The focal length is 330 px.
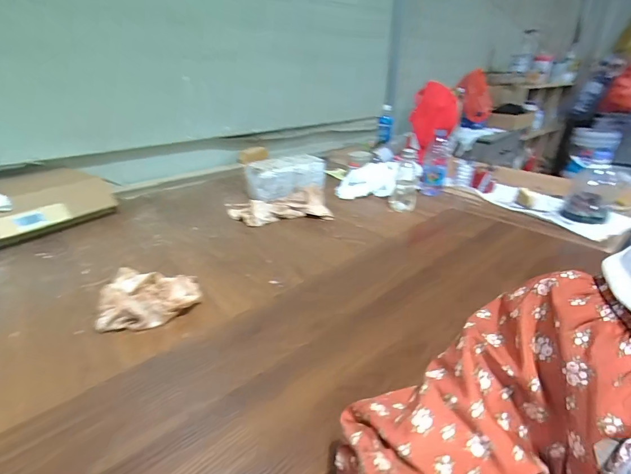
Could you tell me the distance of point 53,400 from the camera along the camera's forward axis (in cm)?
38.8

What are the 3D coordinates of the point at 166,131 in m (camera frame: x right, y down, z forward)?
(-0.692, -0.488, 1.517)

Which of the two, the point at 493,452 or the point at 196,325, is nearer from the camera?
the point at 493,452

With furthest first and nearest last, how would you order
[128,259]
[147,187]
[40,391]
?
[147,187] > [128,259] > [40,391]

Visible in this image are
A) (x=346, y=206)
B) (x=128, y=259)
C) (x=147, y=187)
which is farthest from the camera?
(x=147, y=187)

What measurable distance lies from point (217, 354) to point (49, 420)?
0.186 meters

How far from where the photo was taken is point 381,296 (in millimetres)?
564

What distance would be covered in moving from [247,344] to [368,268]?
28.3 centimetres

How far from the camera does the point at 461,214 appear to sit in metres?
0.865

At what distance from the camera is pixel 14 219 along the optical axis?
727mm

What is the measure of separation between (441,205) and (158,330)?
80.0 centimetres

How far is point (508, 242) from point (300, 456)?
2.078ft

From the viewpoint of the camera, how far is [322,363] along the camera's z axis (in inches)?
16.54

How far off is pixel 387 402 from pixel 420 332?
215 millimetres

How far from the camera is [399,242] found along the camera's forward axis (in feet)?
2.431

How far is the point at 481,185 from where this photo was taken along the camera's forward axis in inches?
41.54

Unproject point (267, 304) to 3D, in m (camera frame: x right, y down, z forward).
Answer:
(-0.080, 0.112, 0.542)

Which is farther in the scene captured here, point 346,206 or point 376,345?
point 346,206

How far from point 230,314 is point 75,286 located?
0.319m

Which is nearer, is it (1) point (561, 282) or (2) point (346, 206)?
(1) point (561, 282)

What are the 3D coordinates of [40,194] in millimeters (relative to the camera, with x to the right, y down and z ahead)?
(-684, -104, 811)

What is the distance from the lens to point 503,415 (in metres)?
0.231

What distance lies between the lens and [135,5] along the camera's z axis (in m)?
1.061
